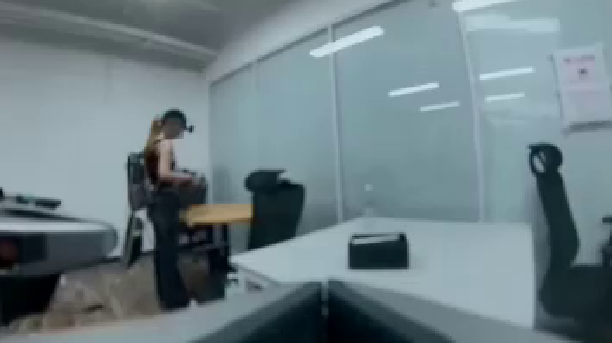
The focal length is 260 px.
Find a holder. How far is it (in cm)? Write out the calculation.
Position in the image: (378, 250)
Endpoints: (349, 251), (408, 251)
Apparent size = 408 − 349 = 59 px
Actual size ≈ 19.2 cm
Depth = focal length × actual size / apparent size = 260 × 19.2 / 59 = 84.6 cm
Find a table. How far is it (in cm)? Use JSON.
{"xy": [474, 260], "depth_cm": 78.0}
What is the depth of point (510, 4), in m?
1.338
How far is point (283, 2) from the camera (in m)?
2.671
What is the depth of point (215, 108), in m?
3.527
